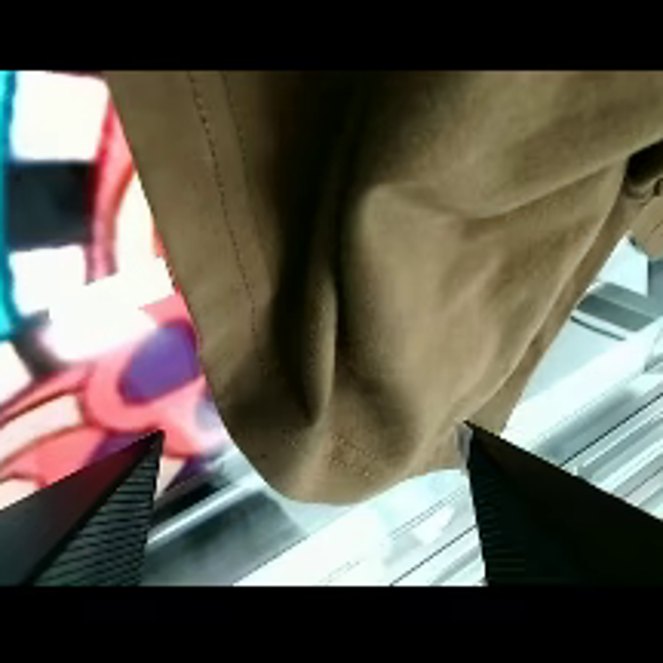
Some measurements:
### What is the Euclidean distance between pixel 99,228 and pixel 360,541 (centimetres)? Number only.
19.0

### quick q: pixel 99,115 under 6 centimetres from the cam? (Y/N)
N.

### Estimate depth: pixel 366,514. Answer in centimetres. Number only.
27.2

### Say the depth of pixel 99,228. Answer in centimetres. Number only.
13.1

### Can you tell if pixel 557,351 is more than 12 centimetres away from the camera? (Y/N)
Y.

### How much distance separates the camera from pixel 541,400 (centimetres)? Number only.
30.2

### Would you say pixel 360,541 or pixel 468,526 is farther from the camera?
pixel 468,526

